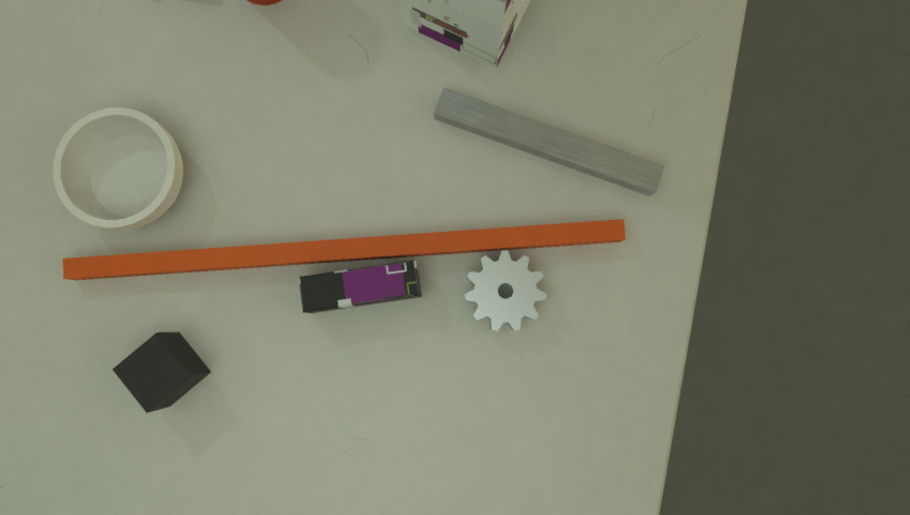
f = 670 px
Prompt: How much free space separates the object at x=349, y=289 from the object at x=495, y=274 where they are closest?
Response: 2.2 centimeters

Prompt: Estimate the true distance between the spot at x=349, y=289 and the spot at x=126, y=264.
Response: 11.5 centimeters

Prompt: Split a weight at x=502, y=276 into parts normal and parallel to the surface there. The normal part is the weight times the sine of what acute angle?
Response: 90 degrees

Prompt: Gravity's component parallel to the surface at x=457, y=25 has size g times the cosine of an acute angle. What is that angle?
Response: 0 degrees

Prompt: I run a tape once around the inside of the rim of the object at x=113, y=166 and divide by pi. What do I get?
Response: 5.3 centimeters

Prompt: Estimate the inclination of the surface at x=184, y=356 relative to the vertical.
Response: 1 degree

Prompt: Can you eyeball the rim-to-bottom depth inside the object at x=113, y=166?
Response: 1.9 centimeters

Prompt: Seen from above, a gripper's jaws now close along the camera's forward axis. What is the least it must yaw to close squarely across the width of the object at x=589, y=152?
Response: 20 degrees

